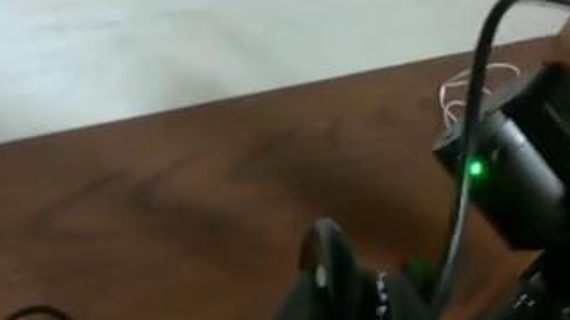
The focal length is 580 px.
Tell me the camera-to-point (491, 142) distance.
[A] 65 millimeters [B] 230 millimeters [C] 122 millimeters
[B] 230 millimeters
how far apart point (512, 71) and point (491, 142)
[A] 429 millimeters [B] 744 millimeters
[B] 744 millimeters
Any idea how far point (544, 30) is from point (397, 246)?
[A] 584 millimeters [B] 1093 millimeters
[A] 584 millimeters
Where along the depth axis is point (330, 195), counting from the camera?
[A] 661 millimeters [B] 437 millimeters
[A] 661 millimeters
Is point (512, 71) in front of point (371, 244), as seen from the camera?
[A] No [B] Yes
[A] No
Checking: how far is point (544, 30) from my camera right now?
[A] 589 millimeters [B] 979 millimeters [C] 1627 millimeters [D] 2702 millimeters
[B] 979 millimeters
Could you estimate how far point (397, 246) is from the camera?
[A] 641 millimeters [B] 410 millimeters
[A] 641 millimeters
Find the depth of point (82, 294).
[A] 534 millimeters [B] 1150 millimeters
[A] 534 millimeters
